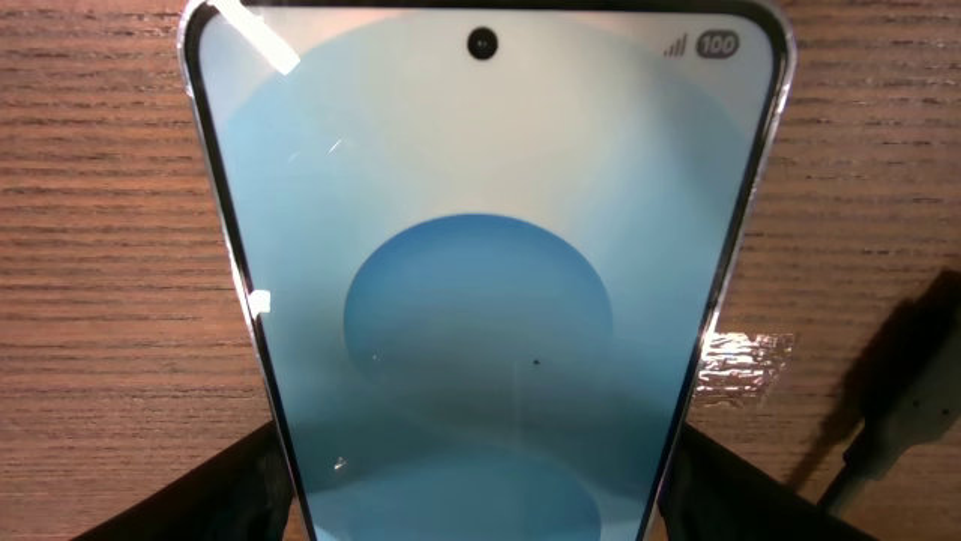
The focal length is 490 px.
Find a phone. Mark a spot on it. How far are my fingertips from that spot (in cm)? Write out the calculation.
Where the fingertips would meet: at (476, 444), depth ≈ 9.5 cm
Phone: at (485, 158), depth ≈ 6.2 cm
Forward = object depth - fingertip depth = 6.2 - 9.5 = -3.3 cm
Right of the fingertips ≈ 0.2 cm
Down from the fingertips ≈ -4.8 cm
Straight-line distance = sqrt(forward^2 + right^2 + down^2) = sqrt((-3.3)^2 + 0.2^2 + (-4.8)^2) = 5.8 cm
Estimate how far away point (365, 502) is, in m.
0.092
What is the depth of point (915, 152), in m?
0.071
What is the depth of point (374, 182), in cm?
6.4
